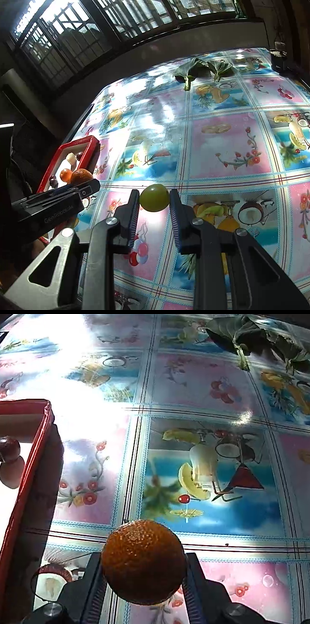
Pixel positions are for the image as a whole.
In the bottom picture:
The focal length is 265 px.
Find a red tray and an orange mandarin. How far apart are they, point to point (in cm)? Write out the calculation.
Red tray: at (18, 510), depth ≈ 18.2 cm
Orange mandarin: at (142, 562), depth ≈ 10.0 cm
Difference across the image ≈ 9.5 cm
Depth difference = 18.2 - 10.0 = 8.2 cm
Straight-line distance = √(difference across the image² + depth difference²) = √(9.5² + 8.2²) = 12.5 cm
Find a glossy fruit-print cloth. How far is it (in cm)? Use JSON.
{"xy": [232, 467], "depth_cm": 23.8}
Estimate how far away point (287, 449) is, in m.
0.26
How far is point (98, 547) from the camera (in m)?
0.20
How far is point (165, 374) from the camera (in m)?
0.32
